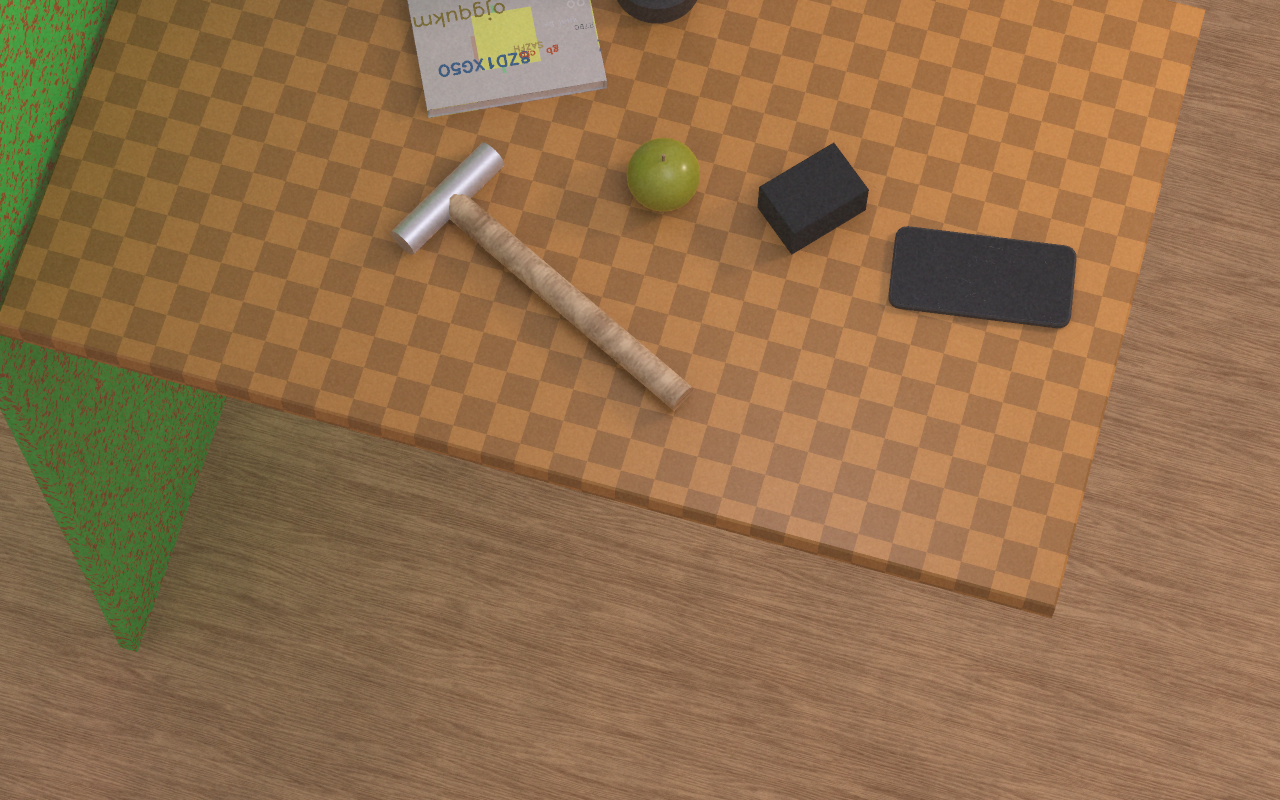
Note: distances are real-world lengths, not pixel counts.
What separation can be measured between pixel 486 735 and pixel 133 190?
3.265 feet

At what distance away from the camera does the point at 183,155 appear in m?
2.826

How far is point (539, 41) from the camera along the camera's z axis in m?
2.847

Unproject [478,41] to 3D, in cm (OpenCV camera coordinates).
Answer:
(-13.7, -30.5, 284.7)

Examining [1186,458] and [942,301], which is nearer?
[942,301]

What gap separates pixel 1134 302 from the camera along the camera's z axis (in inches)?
149.24

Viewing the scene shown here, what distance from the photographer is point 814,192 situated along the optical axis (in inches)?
108.95

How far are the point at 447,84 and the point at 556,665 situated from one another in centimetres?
98.1

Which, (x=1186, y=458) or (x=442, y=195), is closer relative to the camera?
(x=442, y=195)

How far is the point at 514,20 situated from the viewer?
2.854 meters

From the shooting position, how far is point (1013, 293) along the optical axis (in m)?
2.774

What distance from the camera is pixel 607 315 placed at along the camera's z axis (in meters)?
2.754

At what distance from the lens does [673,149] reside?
2.769 metres

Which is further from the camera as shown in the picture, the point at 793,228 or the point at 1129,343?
the point at 1129,343

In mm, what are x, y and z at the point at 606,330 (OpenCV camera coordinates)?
(-27, -57, 2743)

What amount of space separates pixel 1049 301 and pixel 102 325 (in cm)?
78.4

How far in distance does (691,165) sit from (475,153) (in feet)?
0.601
